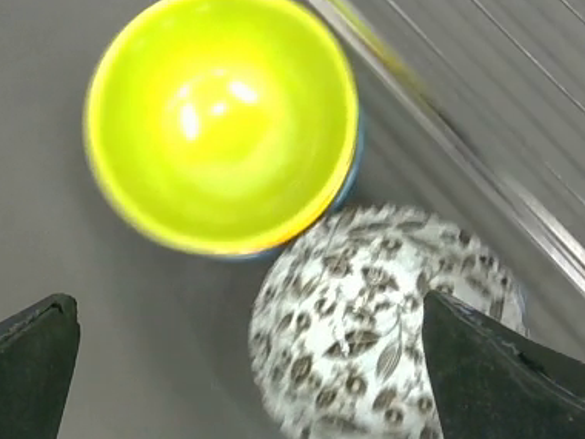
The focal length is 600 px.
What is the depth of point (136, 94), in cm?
26.5
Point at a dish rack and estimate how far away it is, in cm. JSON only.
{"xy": [534, 5], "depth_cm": 30.8}
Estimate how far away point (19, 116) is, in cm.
35.5
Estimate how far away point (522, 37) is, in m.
0.308
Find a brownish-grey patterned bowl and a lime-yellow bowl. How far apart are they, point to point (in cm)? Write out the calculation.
Brownish-grey patterned bowl: at (336, 348), depth ~ 25.7 cm
Lime-yellow bowl: at (223, 105), depth ~ 27.5 cm
Difference in the image plane ~ 11.8 cm
Depth difference = 27.5 - 25.7 = 1.8 cm
Straight-line distance = sqrt(difference in the image plane**2 + depth difference**2) = sqrt(11.8**2 + 1.8**2) = 11.9 cm
